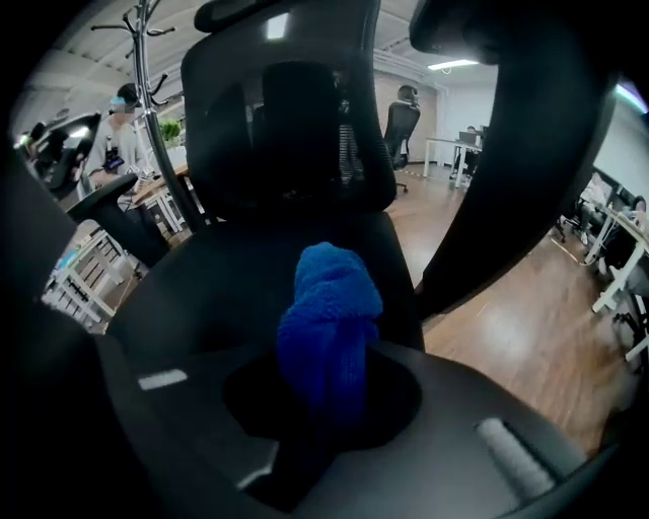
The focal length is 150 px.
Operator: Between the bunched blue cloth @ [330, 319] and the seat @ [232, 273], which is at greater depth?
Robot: The seat
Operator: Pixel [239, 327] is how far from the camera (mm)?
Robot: 159 mm
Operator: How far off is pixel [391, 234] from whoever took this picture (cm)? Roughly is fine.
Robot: 24 cm
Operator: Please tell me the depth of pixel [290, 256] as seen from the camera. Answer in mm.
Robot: 233 mm
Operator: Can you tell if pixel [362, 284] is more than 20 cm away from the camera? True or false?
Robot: False
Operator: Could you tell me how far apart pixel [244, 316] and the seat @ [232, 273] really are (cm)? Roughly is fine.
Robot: 9 cm
